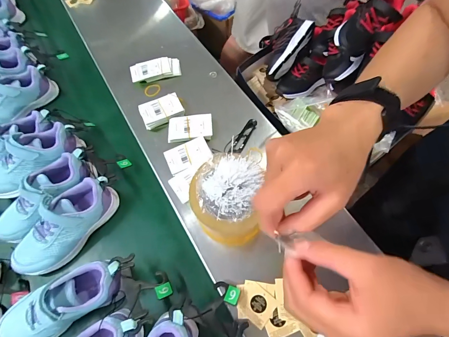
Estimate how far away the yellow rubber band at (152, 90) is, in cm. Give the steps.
Edges: (144, 90), (160, 90)
True size across the view ≈ 3.7 cm
Size in the image = 160 − 144 = 16 px
Focal length ≈ 260 px
Distance = focal length × true size ÷ size in the image = 260 × 3.7 ÷ 16 = 60.1 cm
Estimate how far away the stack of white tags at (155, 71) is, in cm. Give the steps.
Edges: (130, 75), (179, 64)
True size across the view ≈ 11.3 cm
Size in the image = √((179 − 130)² + (75 − 64)²) = 50 px
Distance = focal length × true size ÷ size in the image = 260 × 11.3 ÷ 50 = 58.8 cm
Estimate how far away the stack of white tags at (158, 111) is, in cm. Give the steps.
Edges: (142, 120), (181, 103)
True size across the view ≈ 8.5 cm
Size in the image = √((181 − 142)² + (120 − 103)²) = 43 px
Distance = focal length × true size ÷ size in the image = 260 × 8.5 ÷ 43 = 51.4 cm
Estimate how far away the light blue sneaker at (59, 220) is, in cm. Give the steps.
Edges: (99, 179), (15, 272)
True size across the view ≈ 20.3 cm
Size in the image = √((99 − 15)² + (272 − 179)²) = 125 px
Distance = focal length × true size ÷ size in the image = 260 × 20.3 ÷ 125 = 42.2 cm
